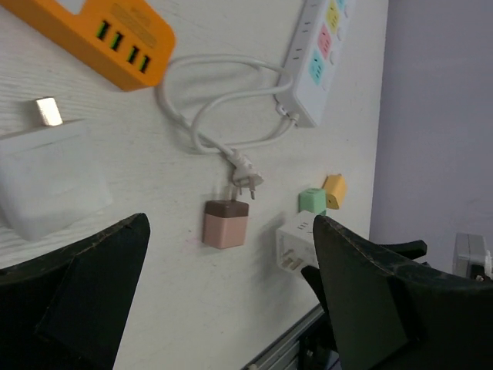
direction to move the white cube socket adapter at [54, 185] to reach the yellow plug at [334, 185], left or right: right
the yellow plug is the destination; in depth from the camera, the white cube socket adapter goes farther
